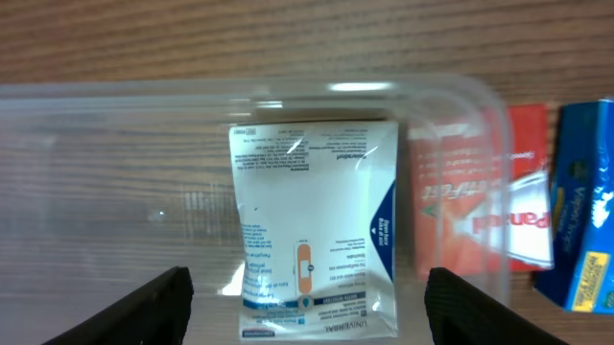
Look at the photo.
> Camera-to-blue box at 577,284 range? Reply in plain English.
I'd say 158 millimetres.
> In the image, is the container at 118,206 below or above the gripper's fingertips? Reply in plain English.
In the image, the container at 118,206 is above the gripper's fingertips.
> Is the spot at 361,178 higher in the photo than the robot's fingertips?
Yes.
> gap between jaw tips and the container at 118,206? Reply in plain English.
161 millimetres.
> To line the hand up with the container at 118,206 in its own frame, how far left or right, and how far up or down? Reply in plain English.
Go 121 millimetres to the left and 33 millimetres down.
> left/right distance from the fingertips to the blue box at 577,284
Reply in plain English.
Should be 140 millimetres to the right.
